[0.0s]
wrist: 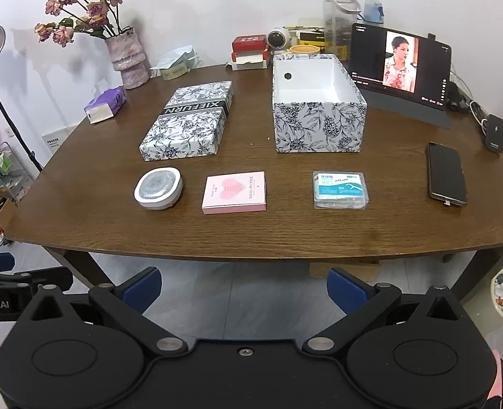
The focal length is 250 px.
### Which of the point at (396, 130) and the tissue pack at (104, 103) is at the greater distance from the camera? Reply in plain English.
Checking the point at (396, 130) against the tissue pack at (104, 103), the farther from the camera turns out to be the tissue pack at (104, 103).

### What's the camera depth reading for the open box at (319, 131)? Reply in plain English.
Along the camera's viewing axis, the open box at (319, 131) is 42.8 cm out.

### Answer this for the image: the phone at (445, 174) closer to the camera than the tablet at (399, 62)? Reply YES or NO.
YES

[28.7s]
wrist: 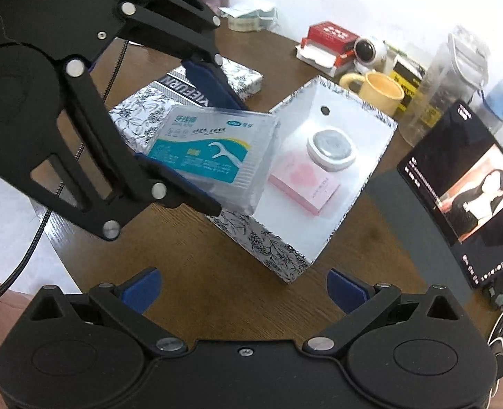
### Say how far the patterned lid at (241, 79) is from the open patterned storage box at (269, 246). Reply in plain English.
Measured point to point, the patterned lid at (241, 79) and the open patterned storage box at (269, 246) are 36.2 cm apart.

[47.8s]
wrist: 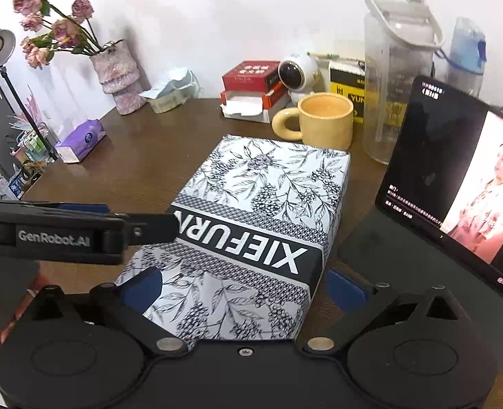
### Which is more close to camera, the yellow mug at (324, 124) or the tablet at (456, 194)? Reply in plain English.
Depth-wise, of the yellow mug at (324, 124) and the tablet at (456, 194), the nearer is the tablet.

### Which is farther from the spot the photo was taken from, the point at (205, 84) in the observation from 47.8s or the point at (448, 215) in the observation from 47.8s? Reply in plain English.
Ranking the point at (205, 84) in the observation from 47.8s and the point at (448, 215) in the observation from 47.8s by depth, the farther comes out as the point at (205, 84) in the observation from 47.8s.

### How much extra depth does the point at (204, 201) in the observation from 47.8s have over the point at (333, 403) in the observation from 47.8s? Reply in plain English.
Depth-wise, the point at (204, 201) in the observation from 47.8s exceeds the point at (333, 403) in the observation from 47.8s by 22.4 cm.

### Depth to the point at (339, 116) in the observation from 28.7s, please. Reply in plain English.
The point at (339, 116) in the observation from 28.7s appears at a camera distance of 42.9 cm.

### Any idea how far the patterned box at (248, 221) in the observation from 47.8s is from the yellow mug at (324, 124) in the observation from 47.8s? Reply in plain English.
Going straight from the patterned box at (248, 221) in the observation from 47.8s to the yellow mug at (324, 124) in the observation from 47.8s covers 24.4 cm.

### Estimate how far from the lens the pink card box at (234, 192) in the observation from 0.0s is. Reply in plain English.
The distance from the camera to the pink card box at (234, 192) in the observation from 0.0s is 40.0 cm.

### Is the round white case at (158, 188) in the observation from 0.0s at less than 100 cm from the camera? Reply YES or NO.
YES

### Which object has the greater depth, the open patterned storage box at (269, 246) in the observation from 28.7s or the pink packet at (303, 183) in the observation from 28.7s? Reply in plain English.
In terms of distance to the camera, between the open patterned storage box at (269, 246) in the observation from 28.7s and the pink packet at (303, 183) in the observation from 28.7s the larger belongs to the pink packet.

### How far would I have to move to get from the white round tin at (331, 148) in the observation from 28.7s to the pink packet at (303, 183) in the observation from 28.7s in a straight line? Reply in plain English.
The 3D distance between the white round tin at (331, 148) in the observation from 28.7s and the pink packet at (303, 183) in the observation from 28.7s comes to 8.3 cm.

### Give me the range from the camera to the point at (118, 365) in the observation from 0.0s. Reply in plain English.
In camera coordinates, the point at (118, 365) in the observation from 0.0s has a depth of 4.2 cm.

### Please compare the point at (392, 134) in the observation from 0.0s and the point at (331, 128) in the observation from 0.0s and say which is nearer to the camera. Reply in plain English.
The point at (392, 134) in the observation from 0.0s and the point at (331, 128) in the observation from 0.0s differ in depth, and the closer of them is the point at (331, 128) in the observation from 0.0s.

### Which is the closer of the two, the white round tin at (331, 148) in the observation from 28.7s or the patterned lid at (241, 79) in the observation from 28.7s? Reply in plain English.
Checking the white round tin at (331, 148) in the observation from 28.7s against the patterned lid at (241, 79) in the observation from 28.7s, the one with less depth is the white round tin.

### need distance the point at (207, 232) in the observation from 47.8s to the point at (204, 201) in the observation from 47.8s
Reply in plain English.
The vector from the point at (207, 232) in the observation from 47.8s to the point at (204, 201) in the observation from 47.8s has a length of 4.0 cm.

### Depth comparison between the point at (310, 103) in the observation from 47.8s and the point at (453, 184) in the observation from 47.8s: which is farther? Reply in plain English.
When the point at (310, 103) in the observation from 47.8s and the point at (453, 184) in the observation from 47.8s are compared by camera distance, the farther is the point at (310, 103) in the observation from 47.8s.

